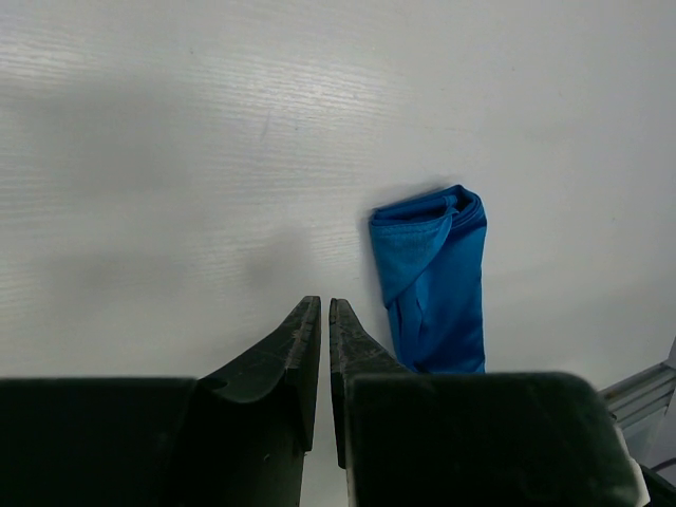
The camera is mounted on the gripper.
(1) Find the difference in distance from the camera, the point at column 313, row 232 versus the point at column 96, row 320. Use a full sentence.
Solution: Along the optical axis, the point at column 313, row 232 lies beyond the point at column 96, row 320 by 4.8 cm.
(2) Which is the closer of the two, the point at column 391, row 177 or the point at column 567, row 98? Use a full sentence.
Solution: Of the point at column 567, row 98 and the point at column 391, row 177, the one nearer the lens is the point at column 391, row 177.
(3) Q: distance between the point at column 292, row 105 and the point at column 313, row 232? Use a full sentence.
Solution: The point at column 292, row 105 and the point at column 313, row 232 sit about 7.4 cm from each other.
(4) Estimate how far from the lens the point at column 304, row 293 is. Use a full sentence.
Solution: In camera coordinates, the point at column 304, row 293 has a depth of 26.1 cm.
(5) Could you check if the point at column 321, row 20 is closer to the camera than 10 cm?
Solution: no
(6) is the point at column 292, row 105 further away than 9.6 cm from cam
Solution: yes
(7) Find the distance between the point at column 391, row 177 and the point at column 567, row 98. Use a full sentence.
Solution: As the crow flies, the point at column 391, row 177 to the point at column 567, row 98 is 18.4 cm.
